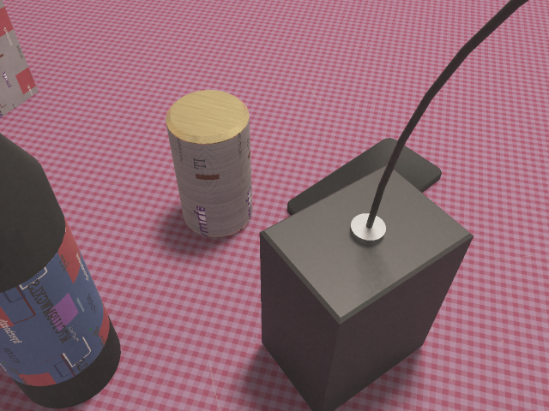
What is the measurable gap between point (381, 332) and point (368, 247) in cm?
6.0

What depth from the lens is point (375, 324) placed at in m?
0.306

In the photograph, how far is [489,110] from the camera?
61.5 centimetres

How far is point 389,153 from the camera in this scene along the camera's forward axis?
55.2 centimetres

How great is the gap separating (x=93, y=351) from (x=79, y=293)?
0.059 metres

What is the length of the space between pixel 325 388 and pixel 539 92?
1.618 feet

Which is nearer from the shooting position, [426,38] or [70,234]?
[70,234]

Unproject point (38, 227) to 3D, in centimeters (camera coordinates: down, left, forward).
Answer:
(1.1, 12.0, 26.7)

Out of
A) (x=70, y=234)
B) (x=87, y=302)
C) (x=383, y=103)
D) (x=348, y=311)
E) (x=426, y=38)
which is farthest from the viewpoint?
(x=426, y=38)

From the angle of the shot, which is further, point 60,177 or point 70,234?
point 60,177

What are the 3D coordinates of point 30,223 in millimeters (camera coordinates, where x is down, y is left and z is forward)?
(9, 120, 260)

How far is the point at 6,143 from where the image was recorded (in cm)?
25.7

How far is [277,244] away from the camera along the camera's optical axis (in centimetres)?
30.2

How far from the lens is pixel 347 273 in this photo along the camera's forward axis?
11.39 inches

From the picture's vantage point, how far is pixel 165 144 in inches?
22.48

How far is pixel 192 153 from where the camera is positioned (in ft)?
1.331

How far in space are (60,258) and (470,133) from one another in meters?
0.462
